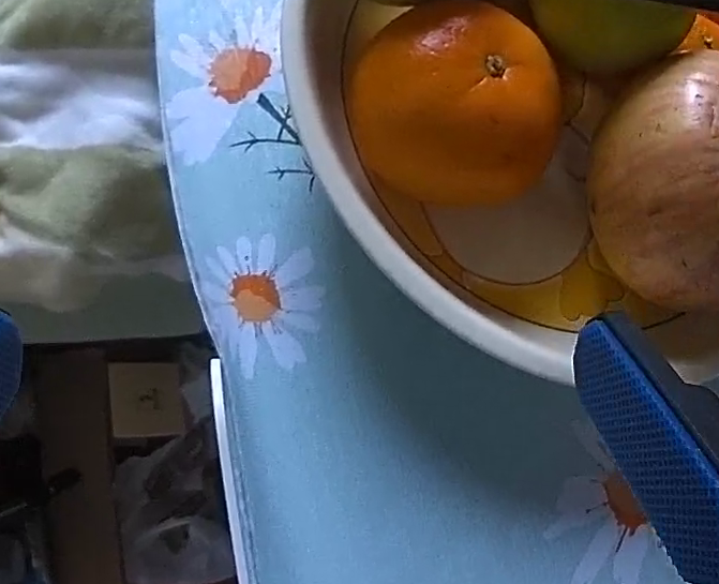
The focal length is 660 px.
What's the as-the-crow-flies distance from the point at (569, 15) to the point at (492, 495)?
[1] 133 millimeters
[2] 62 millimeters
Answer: [1]
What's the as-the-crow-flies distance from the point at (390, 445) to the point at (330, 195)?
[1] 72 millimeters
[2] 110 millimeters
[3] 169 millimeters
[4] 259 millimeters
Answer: [1]
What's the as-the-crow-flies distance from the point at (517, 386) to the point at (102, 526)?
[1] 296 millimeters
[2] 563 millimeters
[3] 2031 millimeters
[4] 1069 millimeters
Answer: [2]
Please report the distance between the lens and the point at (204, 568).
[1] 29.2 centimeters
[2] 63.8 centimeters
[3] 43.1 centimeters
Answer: [2]
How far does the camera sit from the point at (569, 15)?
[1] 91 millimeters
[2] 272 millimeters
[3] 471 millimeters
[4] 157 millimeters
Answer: [4]
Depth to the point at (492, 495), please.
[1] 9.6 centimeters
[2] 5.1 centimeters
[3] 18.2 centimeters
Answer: [3]
